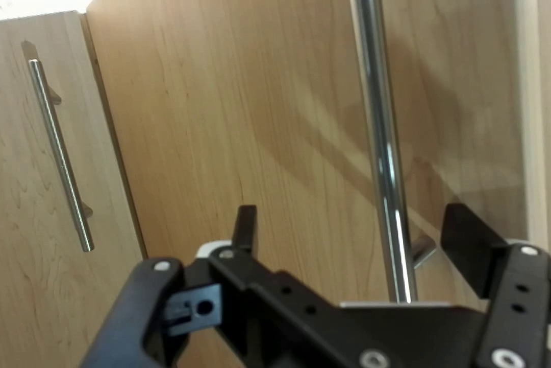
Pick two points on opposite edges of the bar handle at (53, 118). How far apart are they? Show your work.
True size ≈ 22.7 cm
Edges: (31, 43), (92, 250)
Apparent size = √((92 − 31)² + (250 − 43)²) = 216 px
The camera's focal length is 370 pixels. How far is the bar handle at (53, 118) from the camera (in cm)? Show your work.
Distance from the camera = focal length × true size / apparent size = 370 × 22.7 / 216 = 38.9 cm
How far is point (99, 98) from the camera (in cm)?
41.0
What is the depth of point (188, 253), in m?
0.46
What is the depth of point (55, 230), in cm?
42.6
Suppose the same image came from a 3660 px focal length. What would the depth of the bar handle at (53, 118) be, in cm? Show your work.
Distance from the camera = focal length × true size / apparent size = 3660 × 22.7 / 216 = 384.6 cm
